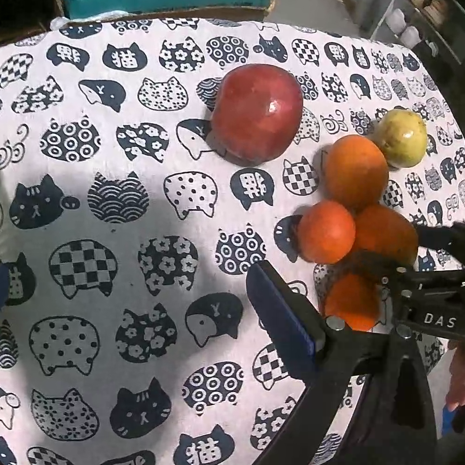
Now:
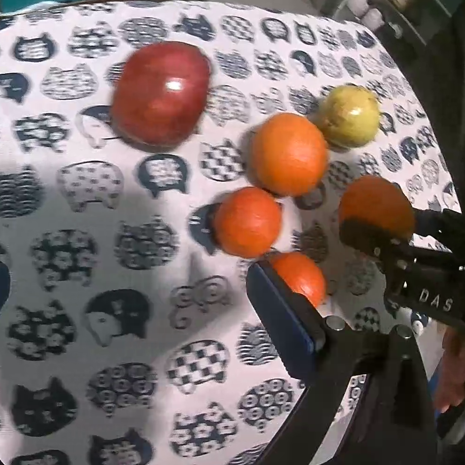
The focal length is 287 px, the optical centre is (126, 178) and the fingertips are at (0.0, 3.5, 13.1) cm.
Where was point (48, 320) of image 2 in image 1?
[153, 323]
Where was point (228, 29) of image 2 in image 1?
[298, 52]
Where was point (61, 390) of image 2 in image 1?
[159, 391]
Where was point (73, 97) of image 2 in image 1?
[169, 109]
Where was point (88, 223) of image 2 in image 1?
[190, 231]
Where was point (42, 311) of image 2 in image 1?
[147, 314]
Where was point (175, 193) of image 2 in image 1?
[263, 205]
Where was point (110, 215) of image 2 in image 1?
[209, 223]
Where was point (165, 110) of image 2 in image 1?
[267, 129]
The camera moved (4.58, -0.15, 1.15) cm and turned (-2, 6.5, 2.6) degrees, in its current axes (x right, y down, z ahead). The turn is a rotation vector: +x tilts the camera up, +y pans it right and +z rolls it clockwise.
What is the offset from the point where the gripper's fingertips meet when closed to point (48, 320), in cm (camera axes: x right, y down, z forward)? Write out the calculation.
In image 1: (153, 323)
Lens distortion: too large to triangulate
Depth ≈ 14.5 cm
Right of the camera ≈ -4.4 cm
Down from the camera ≈ 8.0 cm
From the fingertips = (right, down, depth) − fingertips = (-4.4, 8.0, 14.5) − (0.0, 3.5, 13.1) = (-4.4, 4.5, 1.4) cm
Would the fingertips close on that exact spot? no
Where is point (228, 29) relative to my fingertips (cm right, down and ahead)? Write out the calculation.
In image 1: (298, 52)
Lens distortion: too large to triangulate
Depth ≈ 24.6 cm
Right of the camera ≈ 10.2 cm
Down from the camera ≈ -14.9 cm
From the fingertips = (right, down, depth) − fingertips = (10.2, -14.9, 24.6) − (0.0, 3.5, 13.1) = (10.2, -18.4, 11.5) cm
Would the fingertips close on that exact spot? no
